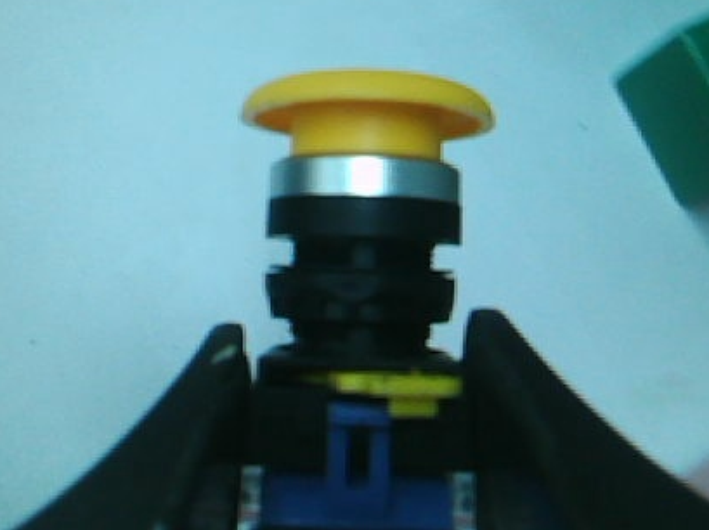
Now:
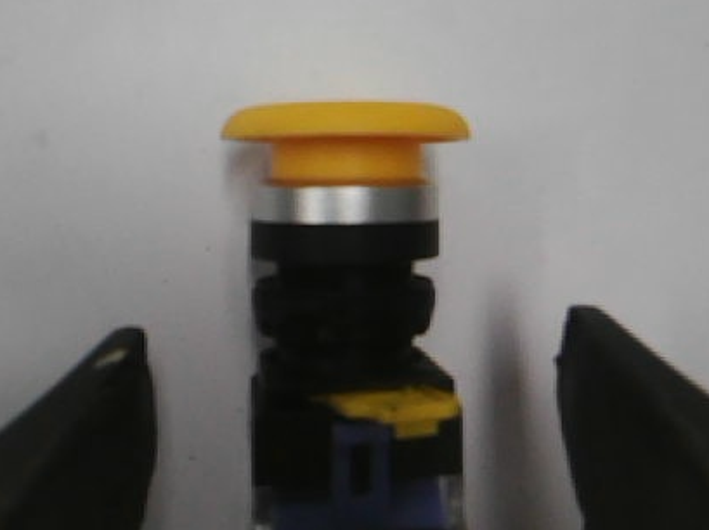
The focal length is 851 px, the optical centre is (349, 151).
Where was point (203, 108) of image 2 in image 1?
[15, 99]
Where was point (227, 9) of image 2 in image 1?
[8, 46]
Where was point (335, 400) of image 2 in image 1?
moved
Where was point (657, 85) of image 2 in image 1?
out of view
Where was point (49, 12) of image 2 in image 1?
out of view
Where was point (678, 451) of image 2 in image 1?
on the gripper
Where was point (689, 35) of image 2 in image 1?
out of view
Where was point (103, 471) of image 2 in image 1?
on the gripper
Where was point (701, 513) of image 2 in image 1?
on the gripper
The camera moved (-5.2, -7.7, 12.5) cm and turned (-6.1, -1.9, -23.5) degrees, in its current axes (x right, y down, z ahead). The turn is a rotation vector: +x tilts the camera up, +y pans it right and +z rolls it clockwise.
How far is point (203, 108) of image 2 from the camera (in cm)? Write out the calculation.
In image 1: (15, 99)
Lens distortion: small
With the camera's turn undone = (15, 99) rotated by (6.1, 1.9, 23.5) degrees = (107, -114)
Parallax in y = -114 - 108 = -222 px
Pixels from centre = -114 - 151 = -265 px
Depth = (focal length * move down - pixels from centre * move ahead) / parallax = (851 * (-7.7) - (-265) * 12.5) / (-222) = (-6552.7 - (-3312.5)) / (-222) = -3240.2 / (-222) = 14.6 cm
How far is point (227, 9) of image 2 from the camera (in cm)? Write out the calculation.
In image 1: (8, 46)
Lens distortion: small
With the camera's turn undone = (8, 46) rotated by (6.1, 1.9, 23.5) degrees = (120, -168)
Parallax in y = -168 - 9 = -177 px
Pixels from centre = -168 - 151 = -319 px
Depth = (focal length * move down - pixels from centre * move ahead) / parallax = (851 * (-7.7) - (-319) * 12.5) / (-177) = (-6552.7 - (-3987.5)) / (-177) = -2565.2 / (-177) = 14.5 cm
